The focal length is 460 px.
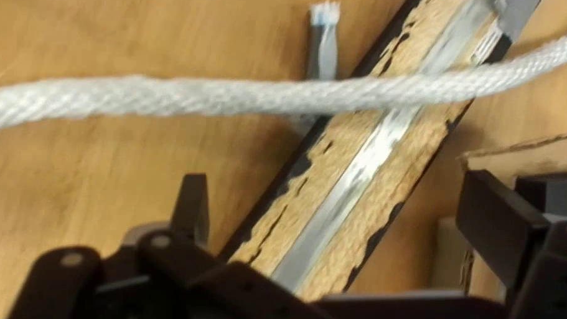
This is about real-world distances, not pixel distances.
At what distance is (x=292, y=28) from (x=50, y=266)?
0.643ft

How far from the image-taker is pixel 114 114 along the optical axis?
0.22m

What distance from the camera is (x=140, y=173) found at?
0.758ft

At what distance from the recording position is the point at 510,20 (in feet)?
0.81

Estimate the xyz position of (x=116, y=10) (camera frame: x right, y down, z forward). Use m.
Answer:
(-0.083, -0.074, 0.227)

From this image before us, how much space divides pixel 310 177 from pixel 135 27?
0.12 m

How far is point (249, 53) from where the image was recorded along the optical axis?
0.25 m

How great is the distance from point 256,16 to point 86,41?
0.09m

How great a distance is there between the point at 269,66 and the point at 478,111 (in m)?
0.14

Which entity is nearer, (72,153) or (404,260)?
(72,153)

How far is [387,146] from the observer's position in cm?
22.9

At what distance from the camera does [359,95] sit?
220 millimetres

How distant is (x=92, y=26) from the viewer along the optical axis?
0.22m

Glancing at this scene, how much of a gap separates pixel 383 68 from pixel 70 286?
18.3cm

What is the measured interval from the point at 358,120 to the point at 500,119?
0.14 meters

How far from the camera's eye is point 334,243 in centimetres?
22.3

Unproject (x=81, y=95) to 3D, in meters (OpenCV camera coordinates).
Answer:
(-0.092, -0.030, 0.207)

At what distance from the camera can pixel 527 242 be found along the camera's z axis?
0.12m

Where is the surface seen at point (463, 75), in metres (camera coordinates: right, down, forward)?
(0.090, -0.042, 0.233)
